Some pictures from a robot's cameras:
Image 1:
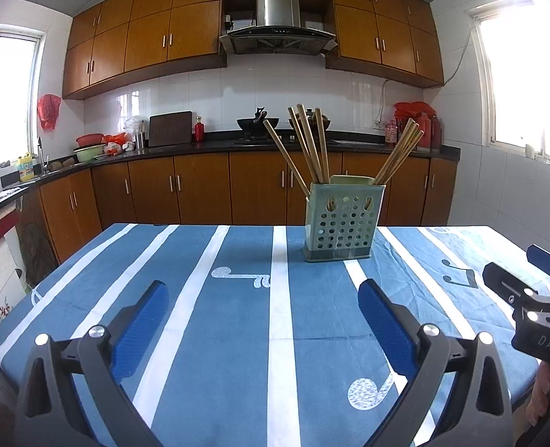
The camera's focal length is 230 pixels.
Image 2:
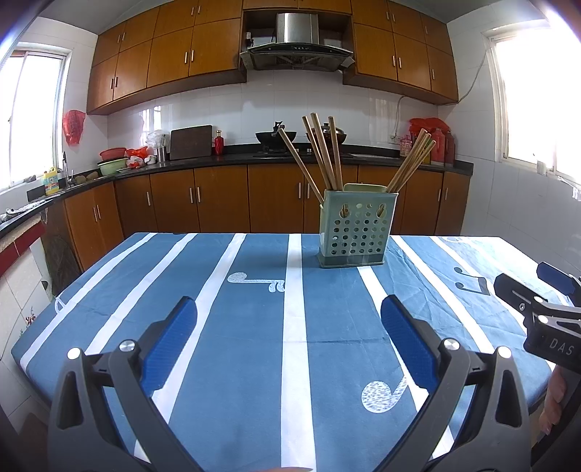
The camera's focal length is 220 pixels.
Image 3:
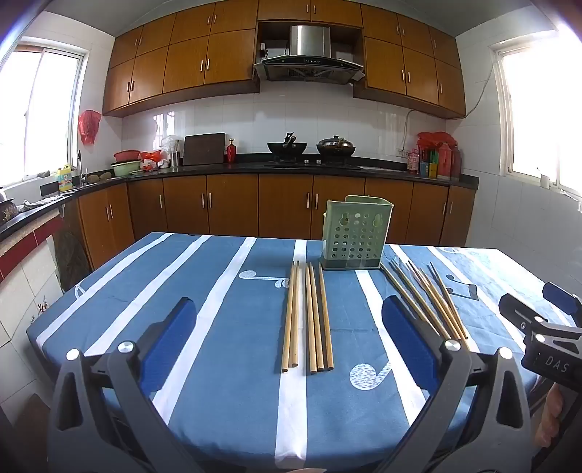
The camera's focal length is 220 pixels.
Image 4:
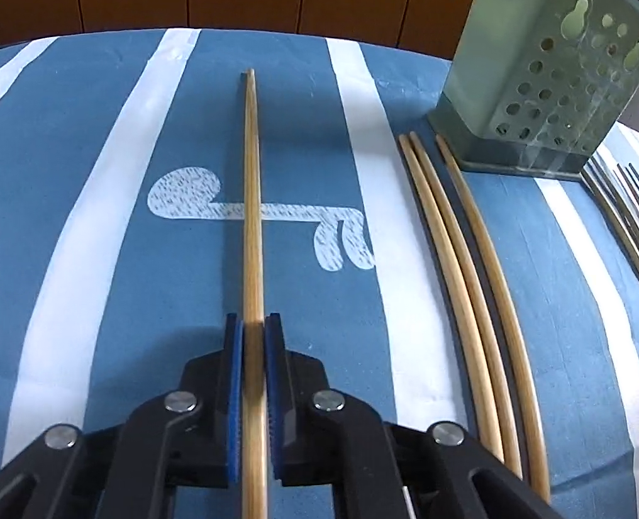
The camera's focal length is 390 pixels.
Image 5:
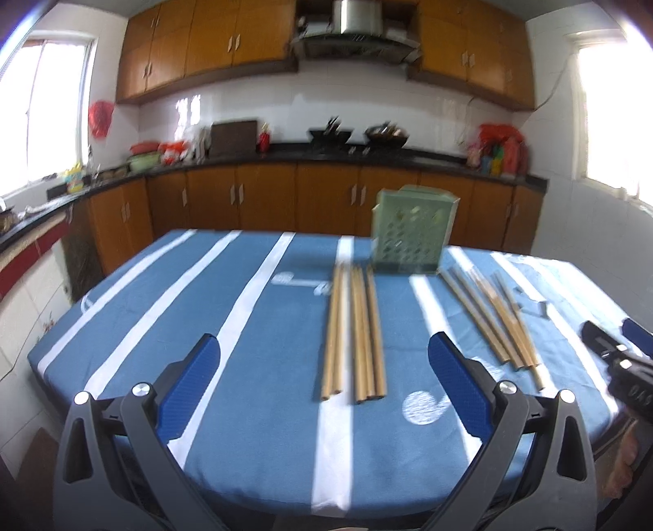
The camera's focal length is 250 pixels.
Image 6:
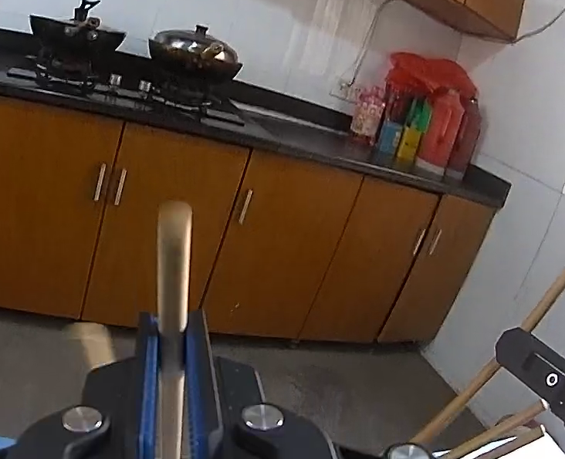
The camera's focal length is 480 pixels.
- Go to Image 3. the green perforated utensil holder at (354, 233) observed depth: 1.3 ft
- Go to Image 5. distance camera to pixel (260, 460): 0.5 ft
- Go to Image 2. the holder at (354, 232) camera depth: 1.2 ft
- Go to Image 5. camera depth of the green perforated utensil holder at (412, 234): 1.2 ft
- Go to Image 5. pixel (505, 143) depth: 4.6 ft
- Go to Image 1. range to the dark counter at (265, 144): 4.5 ft
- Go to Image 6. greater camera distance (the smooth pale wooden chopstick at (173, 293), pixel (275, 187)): pixel (275, 187)
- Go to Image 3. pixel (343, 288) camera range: 1.2 ft
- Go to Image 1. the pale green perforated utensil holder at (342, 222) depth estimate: 1.2 ft
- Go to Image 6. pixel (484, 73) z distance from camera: 6.5 ft
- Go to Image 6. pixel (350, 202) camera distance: 5.0 ft
